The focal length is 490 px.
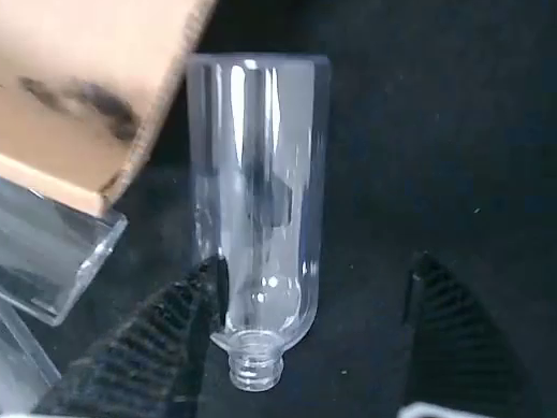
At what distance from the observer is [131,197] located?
0.172 meters

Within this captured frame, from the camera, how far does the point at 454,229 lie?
182 mm

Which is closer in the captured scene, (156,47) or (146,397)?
(146,397)

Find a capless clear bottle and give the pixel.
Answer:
[258,214]

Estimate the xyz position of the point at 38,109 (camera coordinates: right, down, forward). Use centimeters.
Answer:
(-7.6, -3.2, 15.2)

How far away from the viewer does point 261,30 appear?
0.157 m

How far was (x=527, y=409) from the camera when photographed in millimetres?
83

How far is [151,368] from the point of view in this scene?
0.309 ft

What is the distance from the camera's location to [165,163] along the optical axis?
16.8 cm

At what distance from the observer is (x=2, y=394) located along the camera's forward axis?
0.627 ft

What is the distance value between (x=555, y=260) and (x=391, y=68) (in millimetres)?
97

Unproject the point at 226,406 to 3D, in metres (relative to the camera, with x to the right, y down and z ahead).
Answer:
(-0.022, 0.083, 0.205)

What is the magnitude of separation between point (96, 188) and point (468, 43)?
125mm

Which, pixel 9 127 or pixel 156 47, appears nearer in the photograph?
pixel 9 127

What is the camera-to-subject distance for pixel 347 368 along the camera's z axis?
0.202 m

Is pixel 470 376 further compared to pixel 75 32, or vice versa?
pixel 75 32

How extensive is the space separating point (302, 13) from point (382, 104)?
0.040 metres
